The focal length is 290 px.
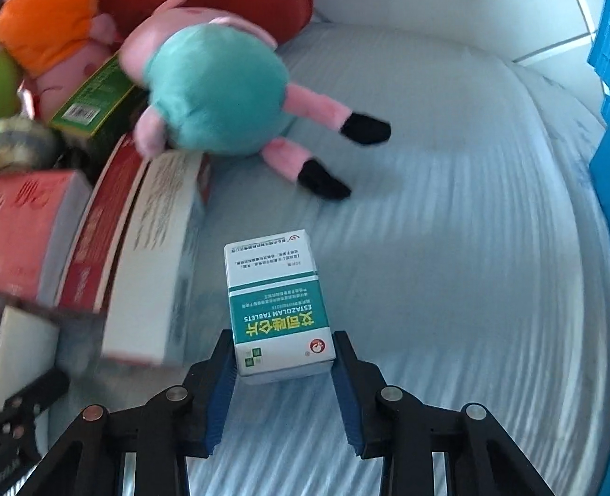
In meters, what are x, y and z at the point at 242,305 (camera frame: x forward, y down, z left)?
(0.111, 0.022, 0.024)

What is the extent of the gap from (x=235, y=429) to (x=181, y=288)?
0.075m

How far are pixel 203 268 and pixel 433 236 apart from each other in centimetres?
13.2

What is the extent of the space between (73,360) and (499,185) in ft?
1.022

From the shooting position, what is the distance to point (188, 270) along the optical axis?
5.70 inches

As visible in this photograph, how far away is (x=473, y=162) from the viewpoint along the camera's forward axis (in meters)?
0.183

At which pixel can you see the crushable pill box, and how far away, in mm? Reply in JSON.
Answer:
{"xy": [278, 309], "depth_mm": 109}

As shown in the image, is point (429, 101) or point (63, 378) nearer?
point (63, 378)

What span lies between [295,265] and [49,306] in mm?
143

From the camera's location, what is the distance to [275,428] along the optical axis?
11.5 centimetres

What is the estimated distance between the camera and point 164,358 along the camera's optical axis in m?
0.113

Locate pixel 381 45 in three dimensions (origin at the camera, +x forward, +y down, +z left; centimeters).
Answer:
(27.3, -23.9, -9.4)

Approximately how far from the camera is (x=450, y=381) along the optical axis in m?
0.120

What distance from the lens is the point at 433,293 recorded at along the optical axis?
14.1cm

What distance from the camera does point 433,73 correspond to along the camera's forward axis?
0.793ft

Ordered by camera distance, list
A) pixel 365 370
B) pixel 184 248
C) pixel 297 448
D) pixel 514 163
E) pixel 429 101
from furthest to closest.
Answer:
pixel 429 101 → pixel 514 163 → pixel 184 248 → pixel 297 448 → pixel 365 370

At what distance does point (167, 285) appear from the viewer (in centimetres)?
12.7

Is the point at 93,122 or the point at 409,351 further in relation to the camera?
the point at 93,122
